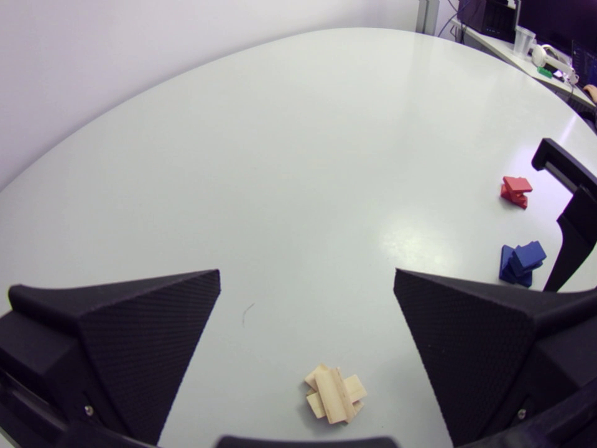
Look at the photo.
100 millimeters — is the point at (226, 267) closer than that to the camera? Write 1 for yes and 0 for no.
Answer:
0
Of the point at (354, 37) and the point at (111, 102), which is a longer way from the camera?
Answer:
The point at (354, 37).
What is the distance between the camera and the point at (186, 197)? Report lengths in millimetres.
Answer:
About 313 millimeters.
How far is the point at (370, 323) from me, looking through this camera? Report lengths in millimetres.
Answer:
About 219 millimeters.
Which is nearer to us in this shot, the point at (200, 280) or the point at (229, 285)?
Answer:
The point at (200, 280).
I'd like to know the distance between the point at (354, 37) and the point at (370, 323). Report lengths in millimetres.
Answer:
About 776 millimeters.
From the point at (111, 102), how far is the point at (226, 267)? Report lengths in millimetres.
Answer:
About 530 millimeters.
